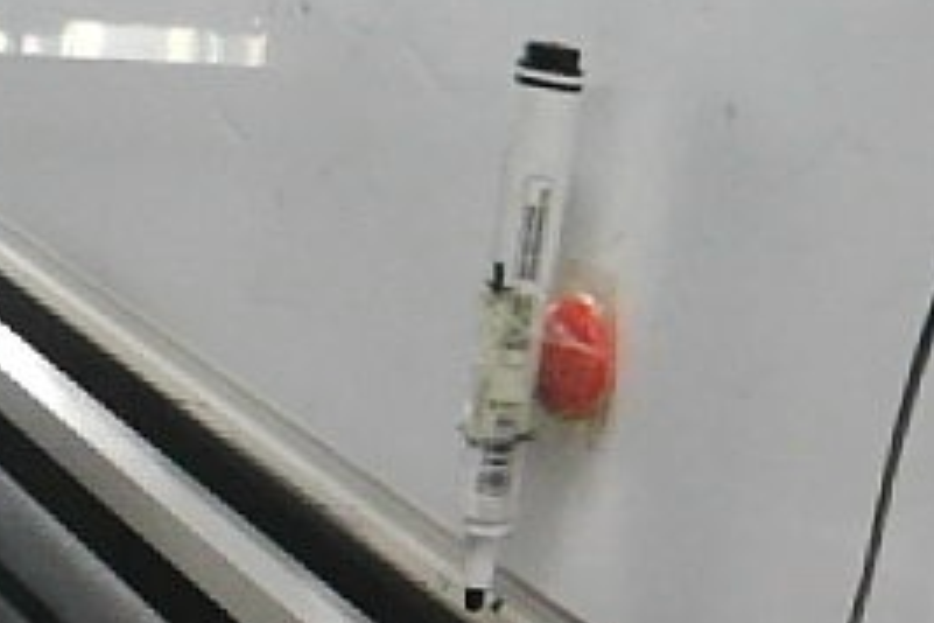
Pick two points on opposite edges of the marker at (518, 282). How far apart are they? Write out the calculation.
Real size ≈ 13.6 cm
Opposite edges: (470, 610), (554, 42)
Size in the image = √((554 - 470)² + (610 - 42)²) = 574 px
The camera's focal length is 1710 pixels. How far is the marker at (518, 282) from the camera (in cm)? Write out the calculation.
Depth = focal length · real size / size in the image = 1710 · 13.6 / 574 = 40.5 cm
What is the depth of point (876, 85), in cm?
32.9
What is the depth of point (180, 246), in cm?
55.8
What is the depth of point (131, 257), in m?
0.586
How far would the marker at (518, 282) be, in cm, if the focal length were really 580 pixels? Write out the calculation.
Depth = focal length · real size / size in the image = 580 · 13.6 / 574 = 13.7 cm
